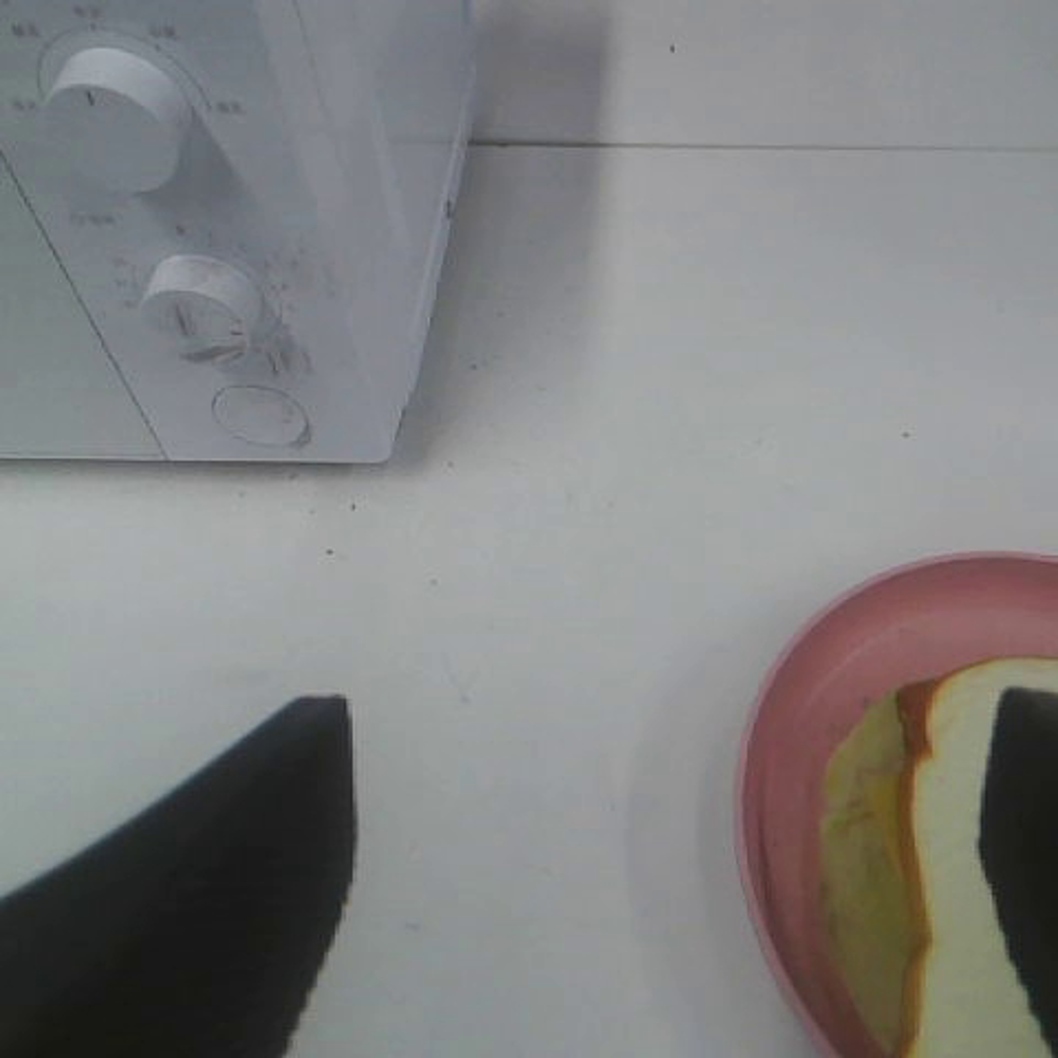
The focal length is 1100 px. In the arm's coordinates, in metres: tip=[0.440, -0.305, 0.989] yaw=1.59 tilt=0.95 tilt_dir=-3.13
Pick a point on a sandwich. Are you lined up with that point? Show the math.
Sandwich: at (957, 871)
Going straight down, the gripper lands at: (637, 1057)
Offset right in the picture ~ 0.093 m
Offset up in the picture ~ 0.043 m
Picture right, in the arm's axes = (cos(yaw), sin(yaw)) = (cos(1.59), sin(1.59)) = (-0.019, 1.000)
Picture up, in the arm's axes = (-sin(yaw), cos(yaw)) = (-1.000, -0.019)
Move = offset right * picture right + offset up * picture up = 0.093 * (-0.019, 1.000) + 0.043 * (-1.000, -0.019) = (-0.045, 0.092) m
Target = tip + move = (0.440, -0.305) + (-0.045, 0.092) = (0.395, -0.213) m
Distance to move = sqrt((-0.045)**2 + 0.092**2) = 0.102 m
Lined up (within 0.02 m)? 0.102 >= 0.02, so no
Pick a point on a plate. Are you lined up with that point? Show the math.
Plate: at (1001, 596)
Going straight down, the gripper lands at: (637, 1057)
Offset right in the picture ~ 0.138 m
Offset up in the picture ~ 0.155 m
Picture right, in the arm's axes = (cos(yaw), sin(yaw)) = (cos(1.59), sin(1.59)) = (-0.019, 1.000)
Picture up, in the arm's axes = (-sin(yaw), cos(yaw)) = (-1.000, -0.019)
Move = offset right * picture right + offset up * picture up = 0.138 * (-0.019, 1.000) + 0.155 * (-1.000, -0.019) = (-0.158, 0.135) m
Target = tip + move = (0.440, -0.305) + (-0.158, 0.135) = (0.282, -0.170) m
Distance to move = sqrt((-0.158)**2 + 0.135**2) = 0.208 m
Lined up (within 0.02 m)? 0.208 >= 0.02, so no
